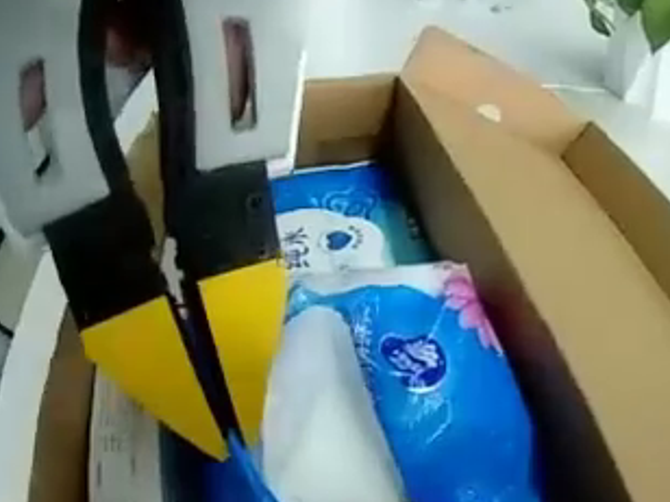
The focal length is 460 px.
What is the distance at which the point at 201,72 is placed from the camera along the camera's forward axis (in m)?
0.09

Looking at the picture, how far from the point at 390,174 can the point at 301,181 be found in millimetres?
55

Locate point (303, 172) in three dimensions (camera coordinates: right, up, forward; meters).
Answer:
(-0.021, 0.049, 0.288)

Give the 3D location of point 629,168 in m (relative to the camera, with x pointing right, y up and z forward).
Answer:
(0.192, 0.062, 0.258)

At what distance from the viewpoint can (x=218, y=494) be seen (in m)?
0.11

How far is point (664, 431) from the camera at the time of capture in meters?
0.11

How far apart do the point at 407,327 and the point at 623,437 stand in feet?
0.23

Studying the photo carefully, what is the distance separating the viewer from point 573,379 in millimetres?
106

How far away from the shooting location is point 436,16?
756mm

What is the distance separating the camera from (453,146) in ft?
0.66

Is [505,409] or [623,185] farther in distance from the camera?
[623,185]

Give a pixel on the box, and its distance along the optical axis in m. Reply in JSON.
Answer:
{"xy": [651, 385], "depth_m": 0.124}

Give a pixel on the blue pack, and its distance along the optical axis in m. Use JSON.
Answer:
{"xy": [414, 385], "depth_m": 0.120}

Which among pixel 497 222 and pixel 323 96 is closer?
pixel 497 222

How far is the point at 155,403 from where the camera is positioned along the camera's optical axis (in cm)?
9.2

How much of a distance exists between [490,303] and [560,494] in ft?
0.23

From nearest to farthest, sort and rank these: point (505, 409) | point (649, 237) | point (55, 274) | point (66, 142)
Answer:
1. point (66, 142)
2. point (505, 409)
3. point (649, 237)
4. point (55, 274)

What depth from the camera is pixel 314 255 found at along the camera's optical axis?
0.772 feet

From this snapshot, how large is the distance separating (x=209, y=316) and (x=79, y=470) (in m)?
0.08
